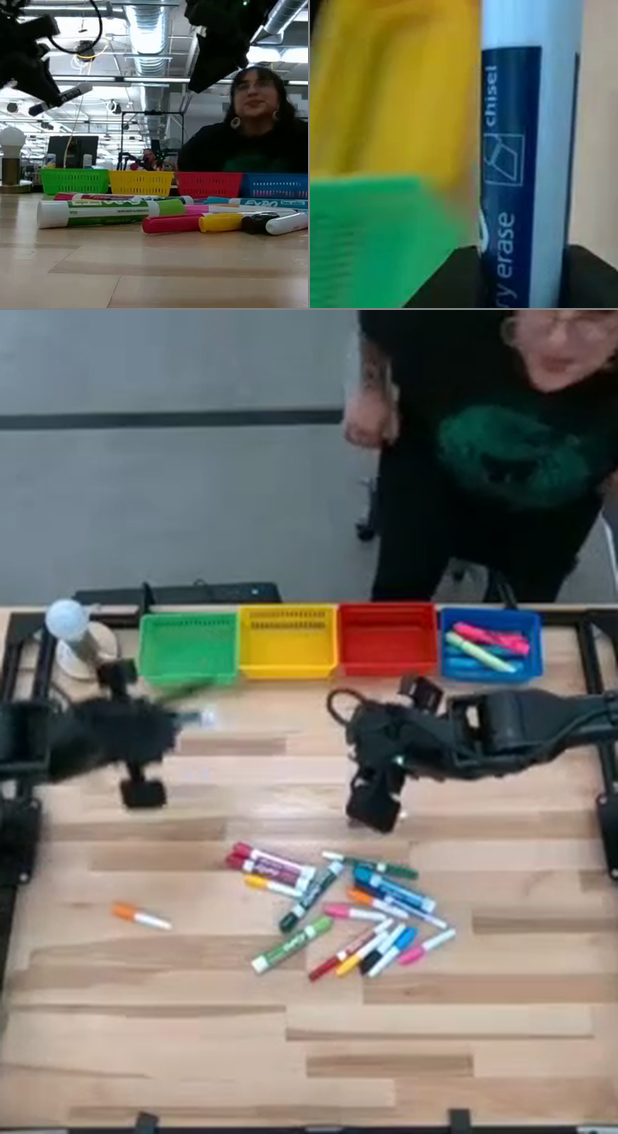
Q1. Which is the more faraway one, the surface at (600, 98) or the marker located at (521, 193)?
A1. The surface at (600, 98)

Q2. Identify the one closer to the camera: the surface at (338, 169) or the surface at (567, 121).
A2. The surface at (567, 121)

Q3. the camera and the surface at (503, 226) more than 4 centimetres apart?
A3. Yes

